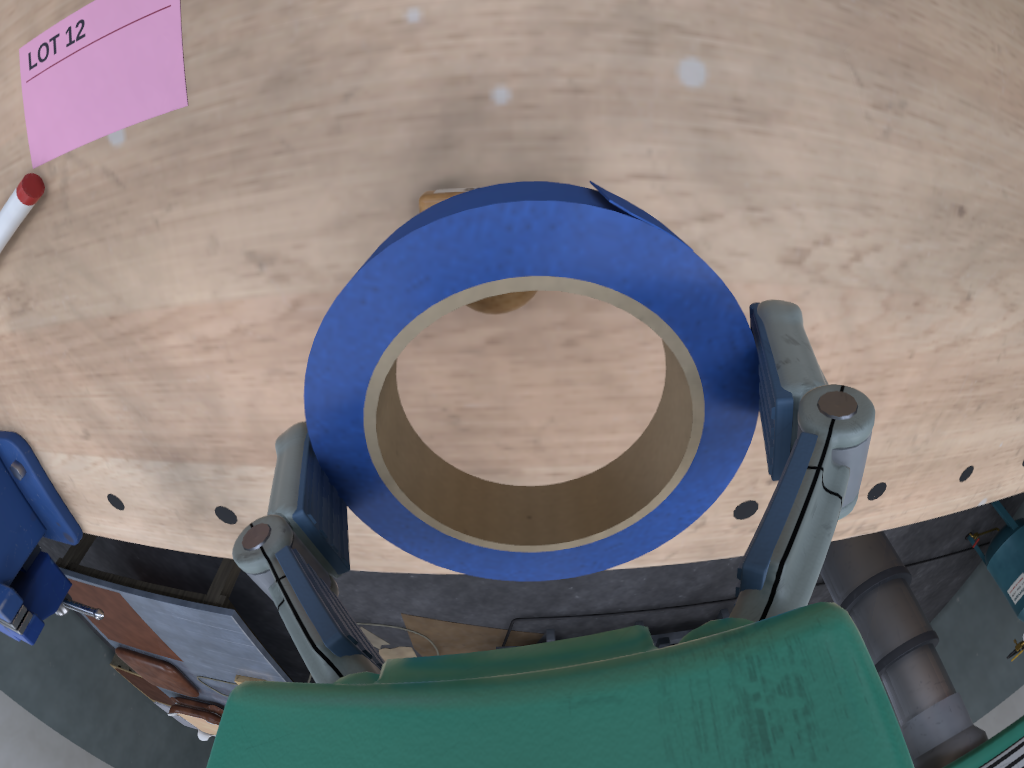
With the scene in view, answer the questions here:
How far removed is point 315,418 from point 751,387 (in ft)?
0.34

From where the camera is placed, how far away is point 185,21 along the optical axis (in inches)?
5.60

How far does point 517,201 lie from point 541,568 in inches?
4.14

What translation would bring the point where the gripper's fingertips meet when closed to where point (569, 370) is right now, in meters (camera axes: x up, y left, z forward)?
(0.011, -0.023, 0.113)

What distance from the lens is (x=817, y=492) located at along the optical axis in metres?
0.07

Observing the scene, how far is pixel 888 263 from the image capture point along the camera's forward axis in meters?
0.20

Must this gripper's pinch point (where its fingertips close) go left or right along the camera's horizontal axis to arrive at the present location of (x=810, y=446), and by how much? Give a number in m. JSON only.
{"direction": "right", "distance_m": 0.044}

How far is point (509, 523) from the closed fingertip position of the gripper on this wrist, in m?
0.04

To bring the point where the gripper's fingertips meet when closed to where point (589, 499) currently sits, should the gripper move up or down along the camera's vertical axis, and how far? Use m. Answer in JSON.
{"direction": "down", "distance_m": 0.030}

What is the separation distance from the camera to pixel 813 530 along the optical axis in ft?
0.21

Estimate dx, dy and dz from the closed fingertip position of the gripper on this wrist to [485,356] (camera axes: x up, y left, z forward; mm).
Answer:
(18, 18, 108)

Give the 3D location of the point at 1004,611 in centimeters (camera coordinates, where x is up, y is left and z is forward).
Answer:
(-142.0, -307.4, 171.0)

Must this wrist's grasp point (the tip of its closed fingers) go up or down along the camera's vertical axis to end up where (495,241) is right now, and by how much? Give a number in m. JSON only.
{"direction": "up", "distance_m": 0.031}

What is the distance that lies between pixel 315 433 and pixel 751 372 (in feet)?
0.35

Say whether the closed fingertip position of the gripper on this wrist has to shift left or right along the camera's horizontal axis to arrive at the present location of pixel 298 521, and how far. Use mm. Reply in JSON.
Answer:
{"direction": "left", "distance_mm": 52}

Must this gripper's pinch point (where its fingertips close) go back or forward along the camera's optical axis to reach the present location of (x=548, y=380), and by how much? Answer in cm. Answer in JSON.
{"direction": "forward", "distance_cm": 11.6}

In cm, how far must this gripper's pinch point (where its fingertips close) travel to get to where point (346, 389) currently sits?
4.7

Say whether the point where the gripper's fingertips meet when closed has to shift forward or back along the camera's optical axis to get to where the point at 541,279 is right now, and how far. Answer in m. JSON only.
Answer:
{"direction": "back", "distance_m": 0.033}

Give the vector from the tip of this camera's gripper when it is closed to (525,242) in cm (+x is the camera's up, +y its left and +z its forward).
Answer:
(3.1, 0.3, -3.7)

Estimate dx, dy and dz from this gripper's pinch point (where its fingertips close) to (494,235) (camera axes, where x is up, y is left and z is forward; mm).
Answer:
(32, 8, -38)
